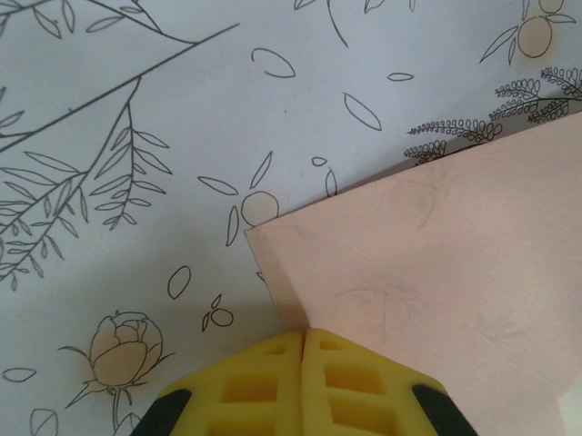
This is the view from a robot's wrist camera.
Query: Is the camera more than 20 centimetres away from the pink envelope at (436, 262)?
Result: no
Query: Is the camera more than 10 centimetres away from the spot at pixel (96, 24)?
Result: no
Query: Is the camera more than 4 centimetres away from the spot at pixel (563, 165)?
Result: yes
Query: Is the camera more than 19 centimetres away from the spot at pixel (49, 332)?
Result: no
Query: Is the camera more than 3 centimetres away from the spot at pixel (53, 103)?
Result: yes
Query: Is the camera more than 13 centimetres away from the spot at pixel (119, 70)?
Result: no
